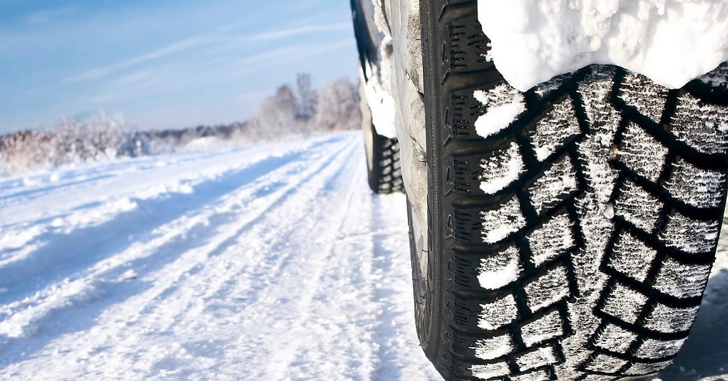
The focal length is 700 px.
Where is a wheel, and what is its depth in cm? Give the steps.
Position in the image: (380, 155)
Opposite edges: (359, 86), (391, 192)
Size in pixels = sqrt((391 - 359)^2 + (192 - 86)^2) = 111 px
True size: about 40.0 cm
Depth = focal length * true size / size in pixels = 700 * 40.0 / 111 = 252.3 cm
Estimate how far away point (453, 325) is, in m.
1.016
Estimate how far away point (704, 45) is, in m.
0.891
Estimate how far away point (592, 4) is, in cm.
88.8
